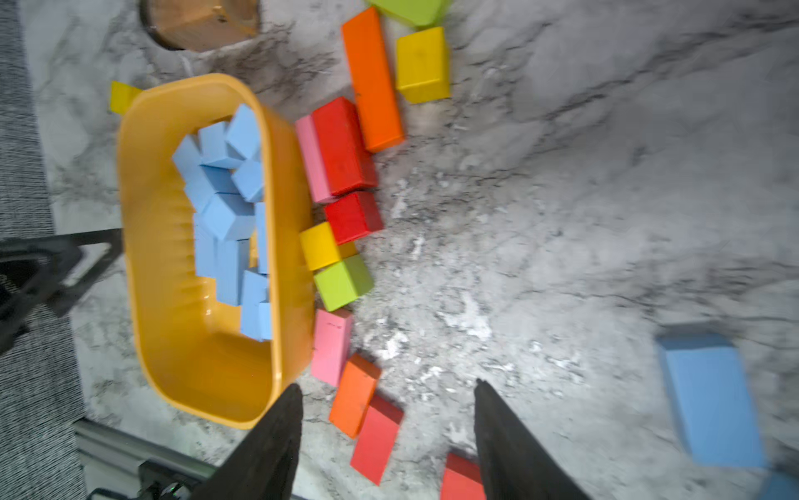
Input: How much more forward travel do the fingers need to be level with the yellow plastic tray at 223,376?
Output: 13.2 cm
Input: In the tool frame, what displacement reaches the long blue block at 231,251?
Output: left 15.6 cm, down 4.1 cm and forward 17.7 cm
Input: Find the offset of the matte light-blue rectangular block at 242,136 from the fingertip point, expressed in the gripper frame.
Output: left 11.5 cm, up 6.0 cm and forward 16.4 cm
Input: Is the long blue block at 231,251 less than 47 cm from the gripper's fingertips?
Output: yes
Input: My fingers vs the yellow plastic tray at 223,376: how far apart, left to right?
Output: left 16.9 cm
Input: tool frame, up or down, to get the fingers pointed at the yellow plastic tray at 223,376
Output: down
